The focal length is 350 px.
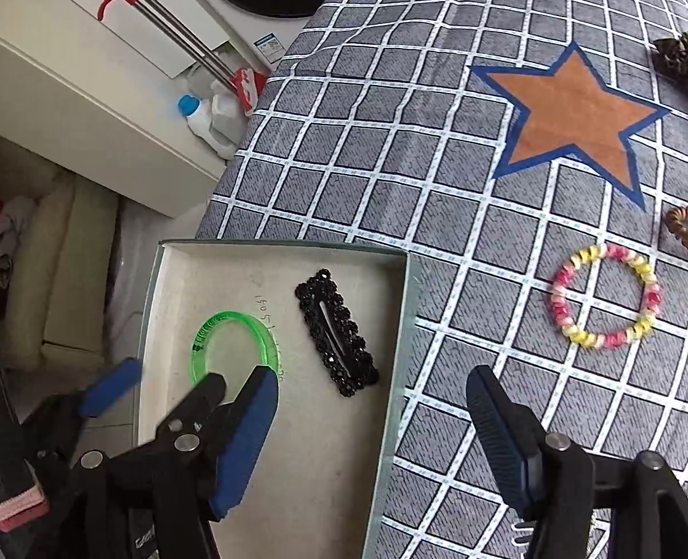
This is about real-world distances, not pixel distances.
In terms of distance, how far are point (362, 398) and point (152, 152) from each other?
0.932 m

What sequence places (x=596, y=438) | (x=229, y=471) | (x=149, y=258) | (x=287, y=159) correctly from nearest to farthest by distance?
(x=229, y=471) → (x=596, y=438) → (x=287, y=159) → (x=149, y=258)

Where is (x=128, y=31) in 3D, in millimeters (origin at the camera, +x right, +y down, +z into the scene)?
(-636, -704, 674)

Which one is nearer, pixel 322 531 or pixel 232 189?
pixel 322 531

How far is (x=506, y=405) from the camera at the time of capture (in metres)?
0.083

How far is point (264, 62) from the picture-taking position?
3.108 feet

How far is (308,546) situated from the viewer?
7.83 inches

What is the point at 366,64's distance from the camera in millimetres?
263

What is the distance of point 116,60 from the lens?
670 millimetres

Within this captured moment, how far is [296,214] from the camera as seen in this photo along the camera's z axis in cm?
26.4

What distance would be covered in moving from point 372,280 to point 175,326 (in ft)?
0.607

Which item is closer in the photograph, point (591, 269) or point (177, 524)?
point (177, 524)

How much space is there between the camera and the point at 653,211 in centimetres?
15.9

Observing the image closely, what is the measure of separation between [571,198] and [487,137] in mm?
72

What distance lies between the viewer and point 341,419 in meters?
0.209

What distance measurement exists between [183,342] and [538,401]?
0.272 meters

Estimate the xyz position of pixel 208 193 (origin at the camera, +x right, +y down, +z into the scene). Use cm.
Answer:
(-45.6, -28.6, 109.2)

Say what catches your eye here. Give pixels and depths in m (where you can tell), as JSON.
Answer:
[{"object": "black beaded hair clip", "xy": [338, 334], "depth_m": 0.215}, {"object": "orange star", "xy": [569, 114], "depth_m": 0.192}, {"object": "shallow white box", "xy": [175, 260], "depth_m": 0.284}, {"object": "green plastic bracelet", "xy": [220, 322]}]
